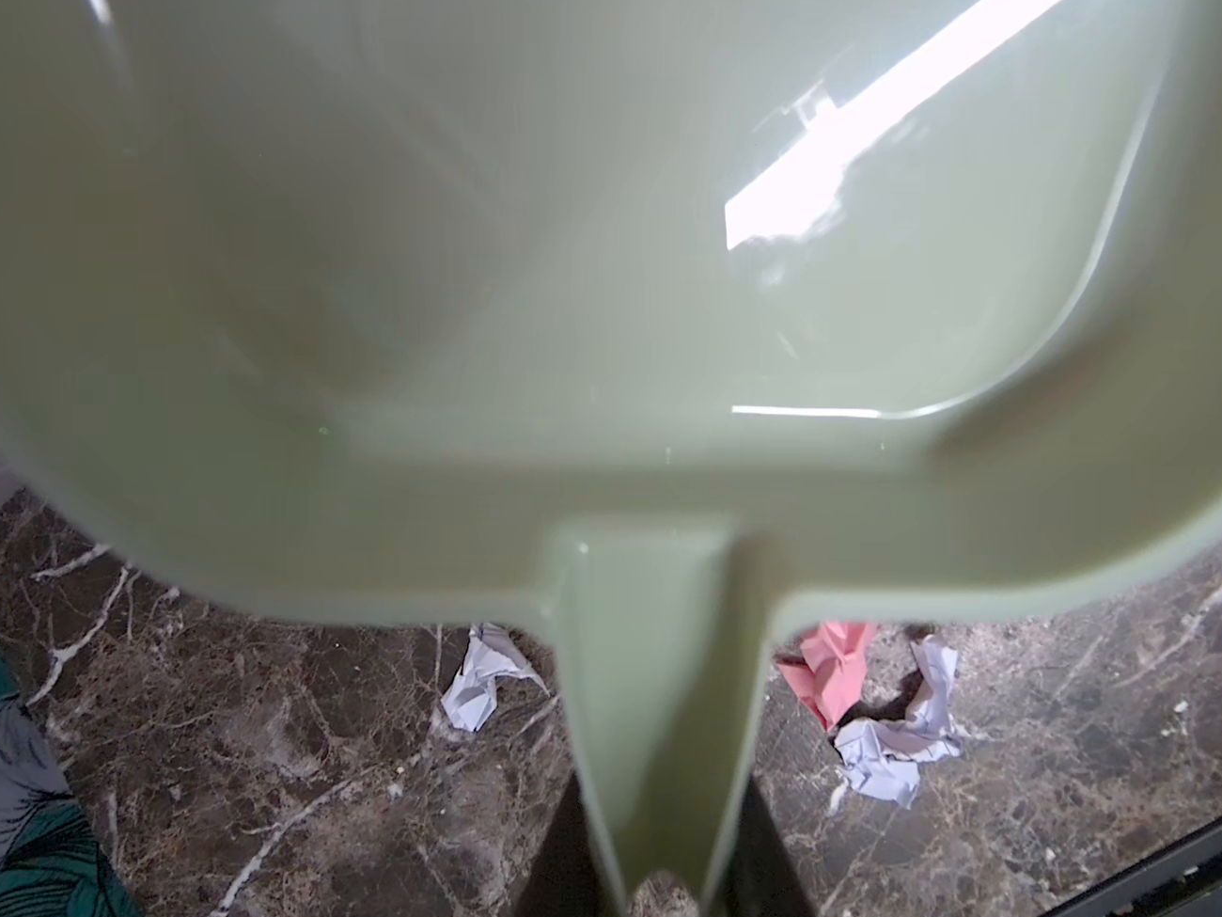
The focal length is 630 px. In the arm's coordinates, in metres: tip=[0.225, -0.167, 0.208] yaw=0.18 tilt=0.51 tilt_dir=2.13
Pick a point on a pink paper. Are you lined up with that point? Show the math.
Pink paper: at (826, 682)
Spot straight below the gripper: (743, 560)
Error right in the picture: about 0.036 m
Error up in the picture: about -0.042 m
Picture right, in the arm's axes = (cos(yaw), sin(yaw)) = (cos(0.18), sin(0.18)) = (0.984, 0.179)
Picture up, in the arm's axes = (-sin(yaw), cos(yaw)) = (-0.179, 0.984)
Move = error right * picture right + error up * picture up = 0.036 * (0.984, 0.179) + (-0.042) * (-0.179, 0.984) = (0.043, -0.035) m
Goal = tip + move = (0.225, -0.167) + (0.043, -0.035) = (0.268, -0.202) m
Distance to move = sqrt(0.043^2 + (-0.035)^2) = 0.055 m
Lined up (within 0.02 m)? 0.055 >= 0.02, so no
